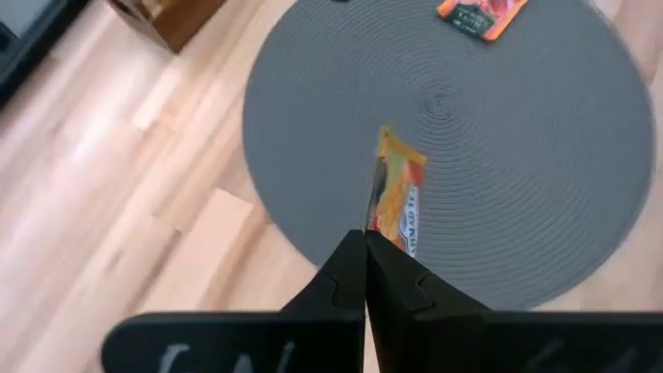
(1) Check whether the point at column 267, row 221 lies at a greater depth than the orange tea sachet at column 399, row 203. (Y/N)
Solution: Y
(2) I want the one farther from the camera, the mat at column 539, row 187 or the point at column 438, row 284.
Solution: The mat at column 539, row 187
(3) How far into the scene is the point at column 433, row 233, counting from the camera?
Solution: Approx. 11.2 inches
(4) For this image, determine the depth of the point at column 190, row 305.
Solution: Approx. 11.2 inches
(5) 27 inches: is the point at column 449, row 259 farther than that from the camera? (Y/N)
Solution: N
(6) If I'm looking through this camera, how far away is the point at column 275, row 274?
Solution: Approx. 11.3 inches
